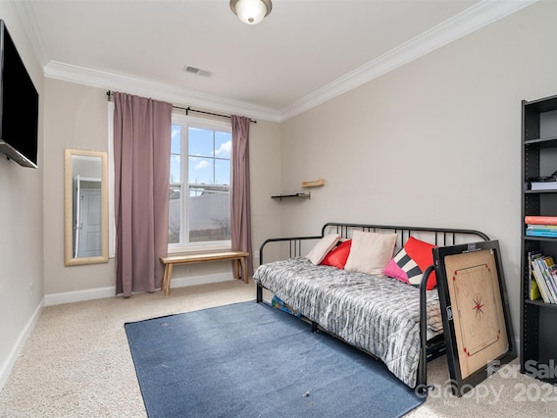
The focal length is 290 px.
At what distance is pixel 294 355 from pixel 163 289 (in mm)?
2274

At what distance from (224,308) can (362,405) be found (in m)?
1.82

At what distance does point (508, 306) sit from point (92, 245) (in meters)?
4.02

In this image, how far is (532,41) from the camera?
6.80ft

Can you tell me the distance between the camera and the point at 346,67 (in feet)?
10.7

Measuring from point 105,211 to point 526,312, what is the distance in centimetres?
398

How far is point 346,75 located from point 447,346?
9.65ft

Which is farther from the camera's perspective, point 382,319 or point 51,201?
point 51,201

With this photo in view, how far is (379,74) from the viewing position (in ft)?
10.4

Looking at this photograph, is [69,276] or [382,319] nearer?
[382,319]

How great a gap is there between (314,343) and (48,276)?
116 inches

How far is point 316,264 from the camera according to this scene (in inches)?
127

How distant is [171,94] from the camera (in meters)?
3.85

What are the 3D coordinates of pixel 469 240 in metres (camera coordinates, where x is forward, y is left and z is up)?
(2.42, -1.55, -0.26)

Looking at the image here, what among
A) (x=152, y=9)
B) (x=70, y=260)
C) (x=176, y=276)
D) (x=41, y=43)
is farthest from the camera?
(x=176, y=276)

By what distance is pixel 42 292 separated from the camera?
307 centimetres

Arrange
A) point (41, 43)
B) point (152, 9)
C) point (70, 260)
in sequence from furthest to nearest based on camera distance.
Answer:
point (70, 260), point (41, 43), point (152, 9)

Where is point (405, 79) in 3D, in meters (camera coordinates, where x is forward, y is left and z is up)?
(2.92, -1.25, 1.27)

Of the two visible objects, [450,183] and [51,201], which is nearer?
[450,183]

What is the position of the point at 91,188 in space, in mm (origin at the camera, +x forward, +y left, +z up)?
(3394, 2175, 234)

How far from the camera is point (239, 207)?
171 inches

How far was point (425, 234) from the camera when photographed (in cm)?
275

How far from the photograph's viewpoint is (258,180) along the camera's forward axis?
462cm
